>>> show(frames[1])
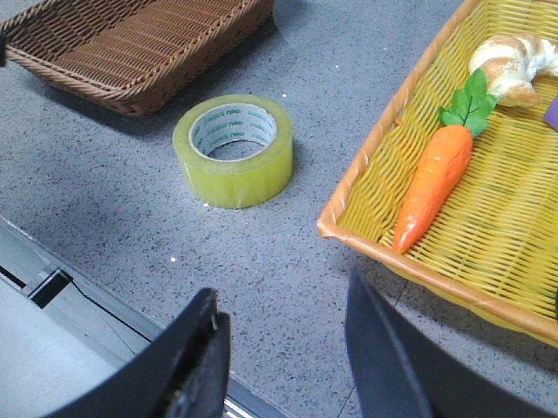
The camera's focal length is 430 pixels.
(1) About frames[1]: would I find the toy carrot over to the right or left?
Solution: right
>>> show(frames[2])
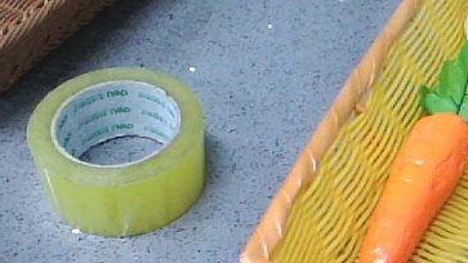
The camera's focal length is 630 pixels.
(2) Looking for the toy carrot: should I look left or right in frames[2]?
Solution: right
